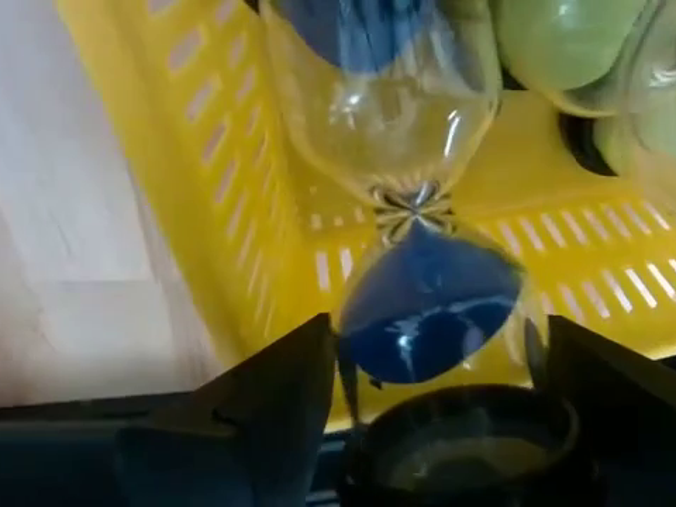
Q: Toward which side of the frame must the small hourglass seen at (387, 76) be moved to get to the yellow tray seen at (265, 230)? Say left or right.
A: left
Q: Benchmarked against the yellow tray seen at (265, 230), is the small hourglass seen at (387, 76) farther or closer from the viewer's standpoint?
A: closer
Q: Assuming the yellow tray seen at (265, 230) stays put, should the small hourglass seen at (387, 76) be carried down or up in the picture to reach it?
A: down
